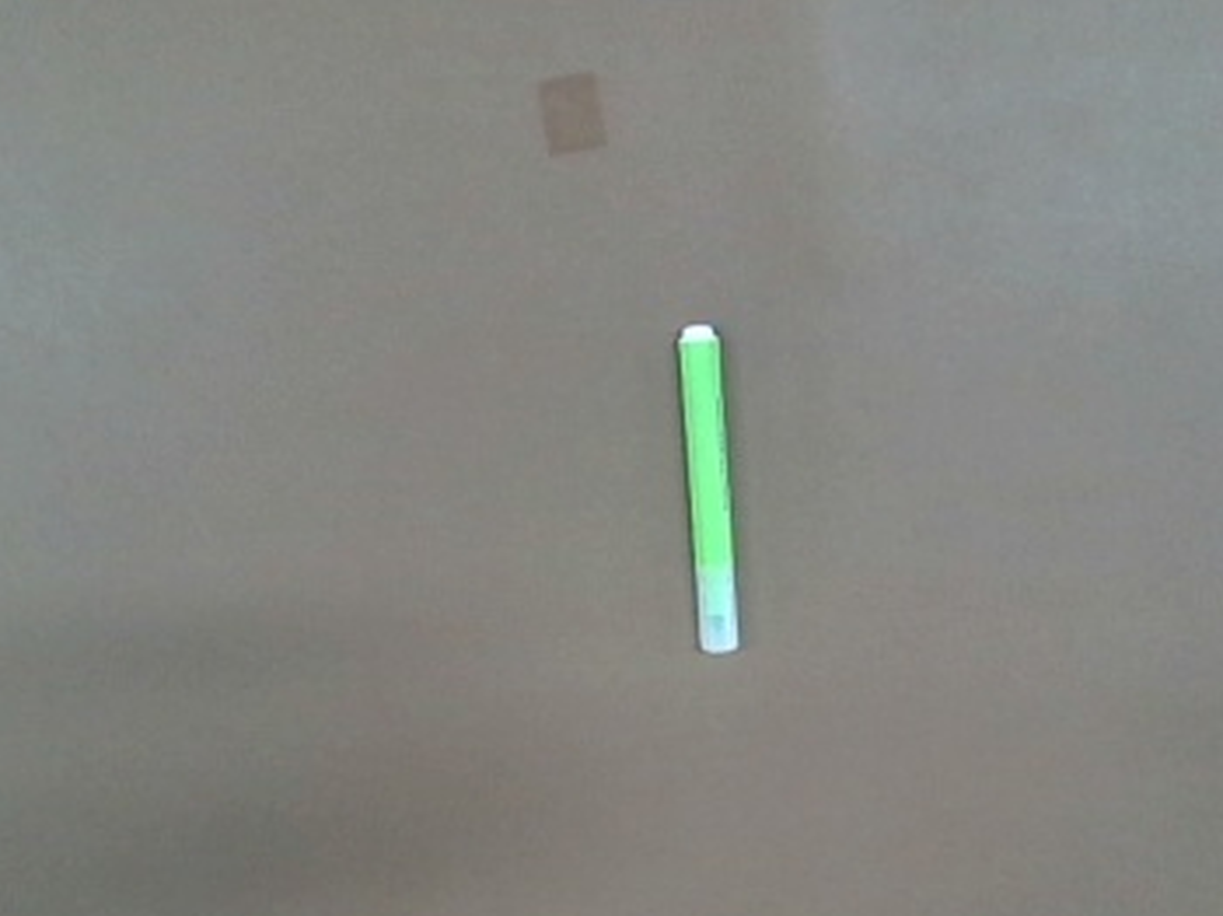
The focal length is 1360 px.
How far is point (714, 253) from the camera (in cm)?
54.5
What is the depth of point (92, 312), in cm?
55.3
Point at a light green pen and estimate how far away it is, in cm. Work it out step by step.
Position in the image: (700, 347)
Opposite edges: (698, 326), (719, 650)
Size in the image = √((719 - 698)² + (650 - 326)²) = 325 px
Real size ≈ 13.3 cm
Distance = focal length × real size / size in the image = 1360 × 13.3 / 325 = 55.7 cm
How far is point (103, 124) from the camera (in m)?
0.543
